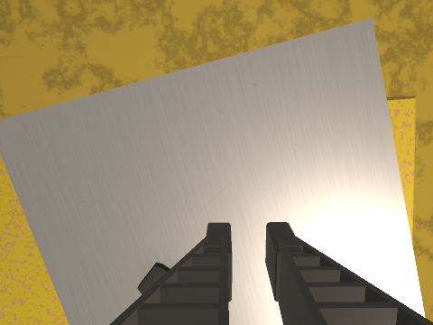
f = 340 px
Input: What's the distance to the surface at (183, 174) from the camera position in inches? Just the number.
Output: 12
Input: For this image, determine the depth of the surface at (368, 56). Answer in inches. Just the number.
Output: 11
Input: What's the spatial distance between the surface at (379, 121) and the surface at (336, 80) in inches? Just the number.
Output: 2
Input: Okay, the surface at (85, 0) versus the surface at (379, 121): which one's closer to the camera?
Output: surface at (379, 121)
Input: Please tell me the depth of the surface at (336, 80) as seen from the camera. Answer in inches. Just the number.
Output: 12
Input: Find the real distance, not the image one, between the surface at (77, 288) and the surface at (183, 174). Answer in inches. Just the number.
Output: 6
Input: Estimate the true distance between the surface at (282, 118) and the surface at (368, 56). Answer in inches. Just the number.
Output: 4
